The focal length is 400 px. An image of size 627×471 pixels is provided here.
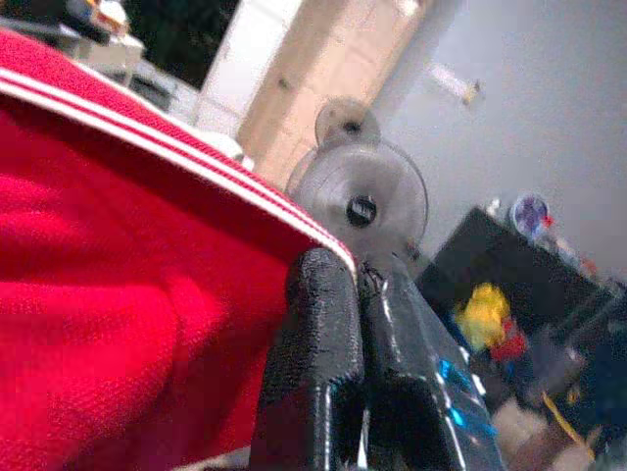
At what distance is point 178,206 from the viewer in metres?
0.095

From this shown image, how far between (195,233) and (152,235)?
1.1cm

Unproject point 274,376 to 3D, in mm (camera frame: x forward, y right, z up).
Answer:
(63, -6, -23)

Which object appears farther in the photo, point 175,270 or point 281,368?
point 175,270

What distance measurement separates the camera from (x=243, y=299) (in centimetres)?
10.0

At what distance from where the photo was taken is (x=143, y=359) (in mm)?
86

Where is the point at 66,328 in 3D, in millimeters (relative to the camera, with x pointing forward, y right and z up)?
(82, -51, -19)

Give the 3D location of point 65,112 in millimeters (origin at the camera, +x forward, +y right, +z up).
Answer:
(73, -46, 23)

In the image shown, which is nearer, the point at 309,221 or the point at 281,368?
the point at 281,368

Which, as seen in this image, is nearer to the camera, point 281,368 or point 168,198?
point 281,368

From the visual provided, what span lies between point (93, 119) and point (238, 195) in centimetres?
3.0

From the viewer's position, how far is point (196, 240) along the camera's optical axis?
0.098 m

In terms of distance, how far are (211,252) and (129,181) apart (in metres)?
0.025

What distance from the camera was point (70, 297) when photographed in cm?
8.6

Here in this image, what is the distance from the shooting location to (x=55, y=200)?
0.300 feet

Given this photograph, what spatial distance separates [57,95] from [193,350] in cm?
6.1

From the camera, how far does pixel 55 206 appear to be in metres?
0.091

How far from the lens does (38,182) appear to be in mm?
90

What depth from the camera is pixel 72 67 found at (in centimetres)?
8.5

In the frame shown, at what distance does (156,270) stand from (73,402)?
34mm
